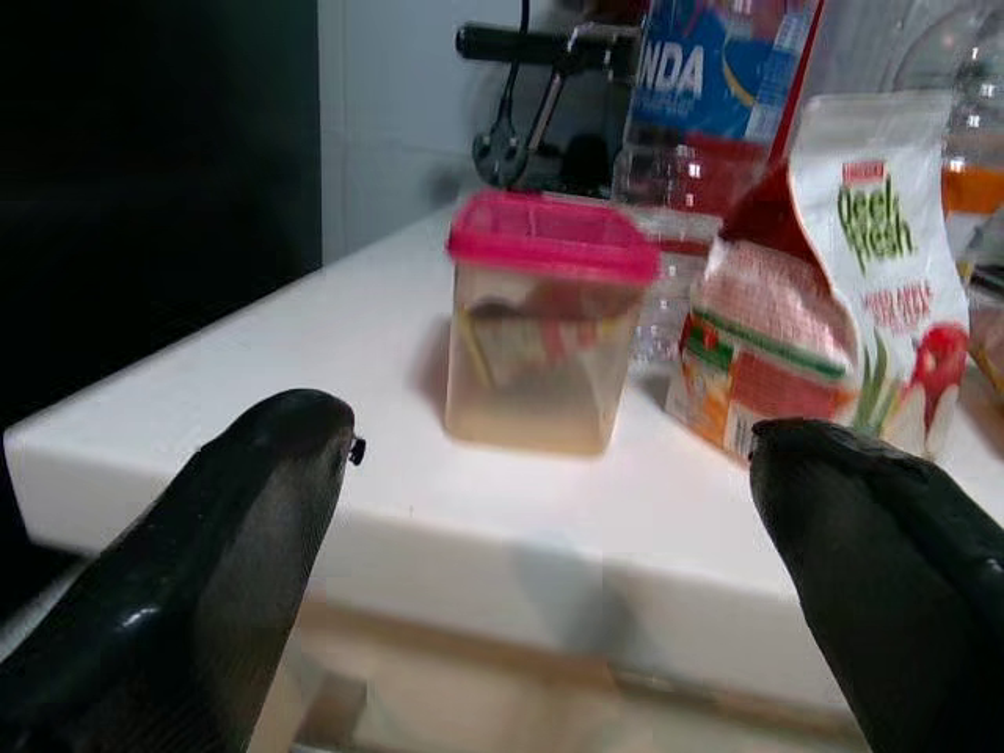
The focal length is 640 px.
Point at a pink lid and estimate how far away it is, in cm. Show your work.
Location: (493, 239)
Edges: (454, 221), (658, 254)
Size in the image = √((658 − 454)² + (254 − 221)²) = 207 px
Physical size ≈ 6.1 cm
Depth = focal length × physical size / size in the image = 640 × 6.1 / 207 = 18.9 cm
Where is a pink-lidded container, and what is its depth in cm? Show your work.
Location: (556, 273)
Edges: (454, 312), (633, 334)
Size in the image = √((633 − 454)² + (334 − 312)²) = 180 px
Physical size ≈ 5.3 cm
Depth = focal length × physical size / size in the image = 640 × 5.3 / 180 = 18.8 cm
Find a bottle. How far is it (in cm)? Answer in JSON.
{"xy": [719, 61], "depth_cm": 23.2}
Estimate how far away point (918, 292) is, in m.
0.190
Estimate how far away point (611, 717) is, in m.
0.190
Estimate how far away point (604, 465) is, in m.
0.201
